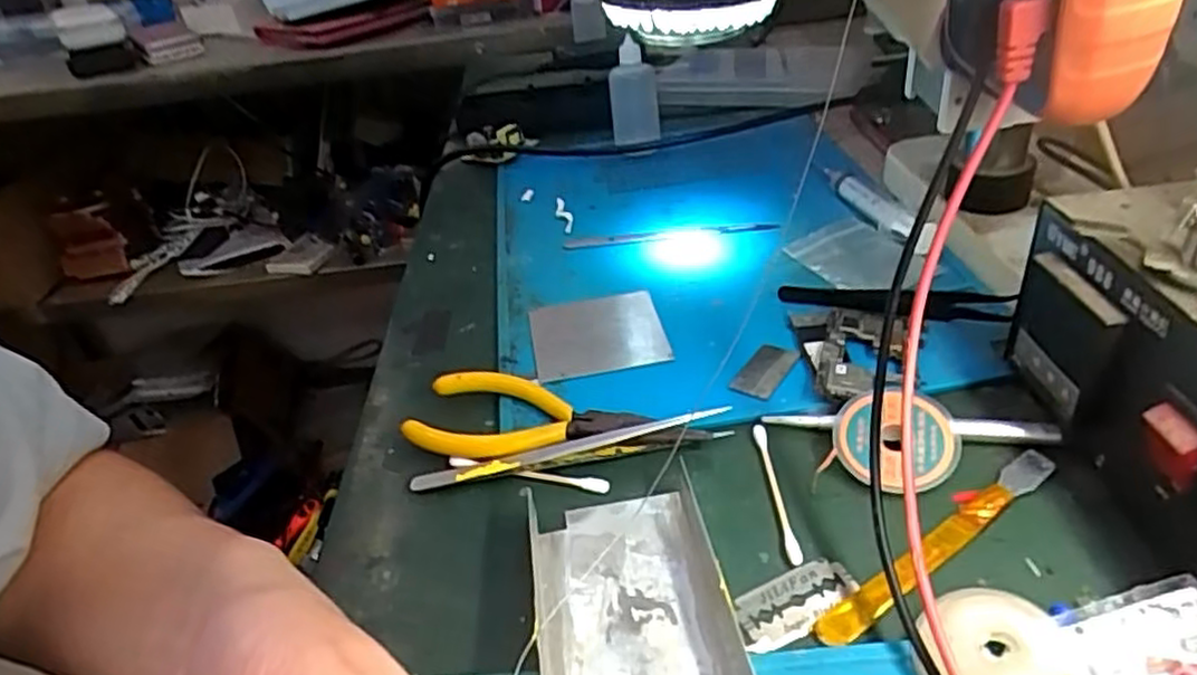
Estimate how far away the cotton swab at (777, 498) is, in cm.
30.1
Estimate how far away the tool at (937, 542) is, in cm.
27.0
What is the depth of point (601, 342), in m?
0.398
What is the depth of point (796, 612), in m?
0.257
